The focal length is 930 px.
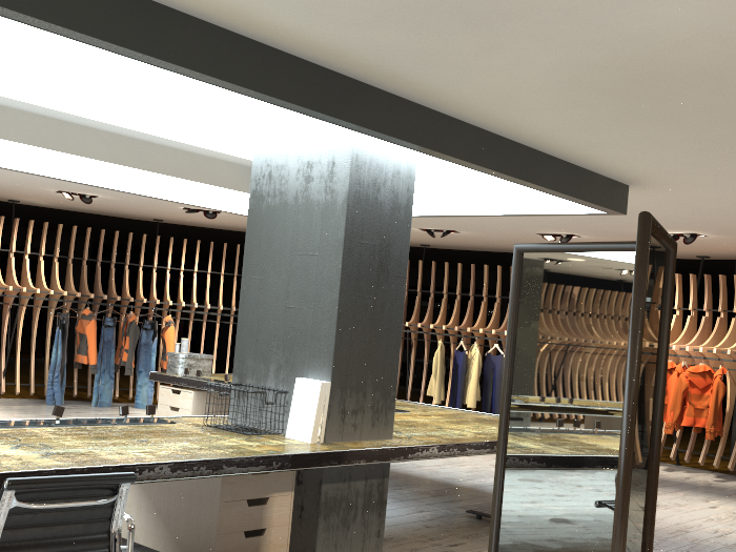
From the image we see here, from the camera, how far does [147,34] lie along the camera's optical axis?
4.04 meters

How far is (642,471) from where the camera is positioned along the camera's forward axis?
3291mm

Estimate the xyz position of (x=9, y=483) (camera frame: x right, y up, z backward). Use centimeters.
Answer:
(-116, -67, -301)

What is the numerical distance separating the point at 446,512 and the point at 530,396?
12.2 ft

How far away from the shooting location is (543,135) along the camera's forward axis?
19.7 feet

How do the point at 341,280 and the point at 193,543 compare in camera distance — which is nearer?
the point at 193,543

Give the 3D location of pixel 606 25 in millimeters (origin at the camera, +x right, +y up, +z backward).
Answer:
(980, 1028, -3864)

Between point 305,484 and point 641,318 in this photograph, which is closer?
point 641,318

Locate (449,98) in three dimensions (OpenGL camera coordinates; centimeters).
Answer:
(46, 100, -528)

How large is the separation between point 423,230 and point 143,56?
27.9 feet

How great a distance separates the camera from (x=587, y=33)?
398 cm

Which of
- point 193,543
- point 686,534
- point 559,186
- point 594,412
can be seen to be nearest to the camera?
point 594,412

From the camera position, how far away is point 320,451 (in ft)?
16.8

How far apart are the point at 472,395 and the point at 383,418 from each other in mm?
7073

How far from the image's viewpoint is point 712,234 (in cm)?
1019

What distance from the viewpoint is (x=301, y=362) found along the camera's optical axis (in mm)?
5727

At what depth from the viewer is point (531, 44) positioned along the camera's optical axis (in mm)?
4200

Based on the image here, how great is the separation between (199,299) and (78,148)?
21218mm

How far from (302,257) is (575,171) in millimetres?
2322

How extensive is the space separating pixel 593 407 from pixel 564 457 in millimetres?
264

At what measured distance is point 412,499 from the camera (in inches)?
314

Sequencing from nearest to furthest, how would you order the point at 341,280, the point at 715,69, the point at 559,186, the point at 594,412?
the point at 594,412 → the point at 715,69 → the point at 341,280 → the point at 559,186

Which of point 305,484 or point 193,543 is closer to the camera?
point 193,543
